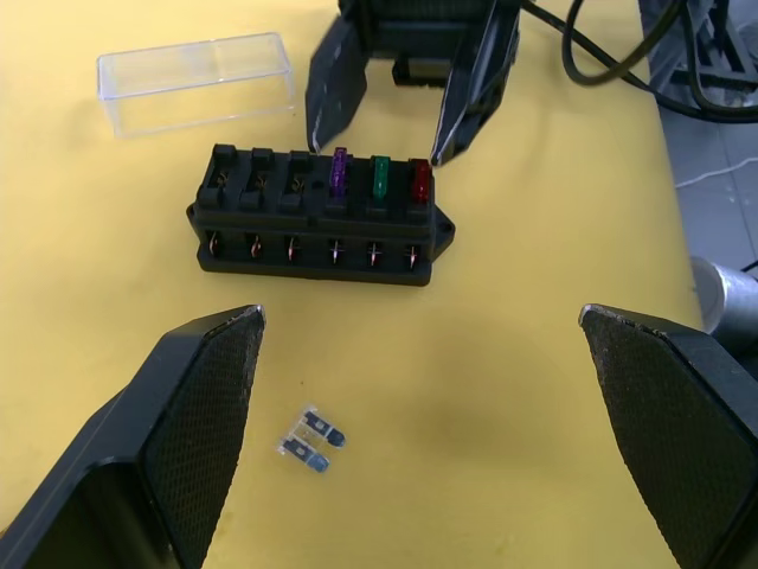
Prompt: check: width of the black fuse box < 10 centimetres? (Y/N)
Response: Y

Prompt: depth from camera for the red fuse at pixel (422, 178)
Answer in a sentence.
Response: Along the camera's viewing axis, the red fuse at pixel (422, 178) is 17.8 centimetres out.

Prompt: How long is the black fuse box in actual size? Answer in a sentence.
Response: Measured along its longest side, the black fuse box is about 10.5 centimetres.

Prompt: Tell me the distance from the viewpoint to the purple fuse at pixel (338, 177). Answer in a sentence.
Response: Measured from the camera, the purple fuse at pixel (338, 177) is 17.9 centimetres away.

